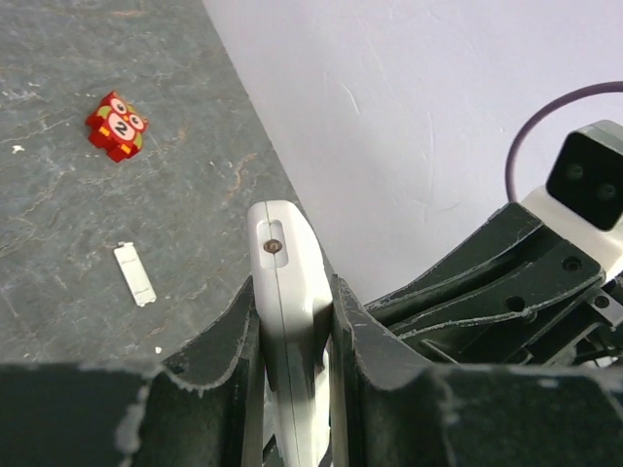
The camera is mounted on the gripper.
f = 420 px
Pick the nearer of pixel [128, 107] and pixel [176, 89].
Pixel [128, 107] is in front.
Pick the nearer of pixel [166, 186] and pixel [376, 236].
Pixel [166, 186] is in front.
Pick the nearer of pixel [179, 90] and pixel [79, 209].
Pixel [79, 209] is in front.
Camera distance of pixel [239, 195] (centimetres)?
60.9 centimeters.
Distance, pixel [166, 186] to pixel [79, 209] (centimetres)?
Estimated: 12.6 centimeters.
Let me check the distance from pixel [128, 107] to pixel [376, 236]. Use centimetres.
49.9 centimeters
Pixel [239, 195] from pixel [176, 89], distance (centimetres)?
Straight line: 16.8 centimeters.
